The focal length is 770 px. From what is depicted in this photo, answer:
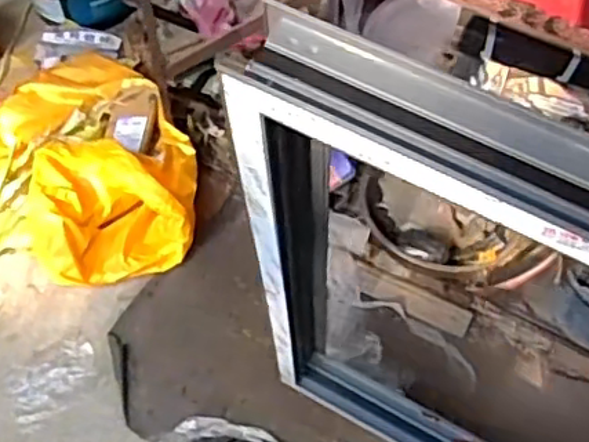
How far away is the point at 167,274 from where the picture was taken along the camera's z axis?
5.855 ft

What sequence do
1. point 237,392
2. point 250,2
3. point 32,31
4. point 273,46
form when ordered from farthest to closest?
1. point 32,31
2. point 250,2
3. point 237,392
4. point 273,46

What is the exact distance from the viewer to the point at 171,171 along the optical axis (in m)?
1.846

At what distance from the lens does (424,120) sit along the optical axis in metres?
0.561

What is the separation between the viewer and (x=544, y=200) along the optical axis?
1.728 feet

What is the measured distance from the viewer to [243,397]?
1.639 meters

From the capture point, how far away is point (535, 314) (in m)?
1.722

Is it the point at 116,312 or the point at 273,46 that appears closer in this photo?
the point at 273,46

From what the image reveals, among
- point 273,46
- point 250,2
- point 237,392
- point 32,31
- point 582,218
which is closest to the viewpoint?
point 582,218

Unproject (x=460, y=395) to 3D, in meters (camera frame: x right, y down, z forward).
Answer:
(0.358, 0.378, 1.670)

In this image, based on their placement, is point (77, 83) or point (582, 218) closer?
point (582, 218)

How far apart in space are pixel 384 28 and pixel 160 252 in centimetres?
77.8

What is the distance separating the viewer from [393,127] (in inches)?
22.01

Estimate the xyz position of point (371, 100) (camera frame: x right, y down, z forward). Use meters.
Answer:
(0.057, -0.090, 0.570)

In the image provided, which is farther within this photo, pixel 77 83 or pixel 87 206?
pixel 77 83

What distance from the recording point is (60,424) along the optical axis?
1.609 meters

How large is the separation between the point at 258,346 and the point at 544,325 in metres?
0.635

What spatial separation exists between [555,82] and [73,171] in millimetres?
1097

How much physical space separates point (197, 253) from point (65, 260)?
0.299 metres

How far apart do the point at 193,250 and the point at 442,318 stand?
0.594 m

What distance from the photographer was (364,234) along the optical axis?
1.796 m

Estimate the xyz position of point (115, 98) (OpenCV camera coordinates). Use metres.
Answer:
(-0.461, -0.314, 1.972)

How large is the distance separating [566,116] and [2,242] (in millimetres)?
1338
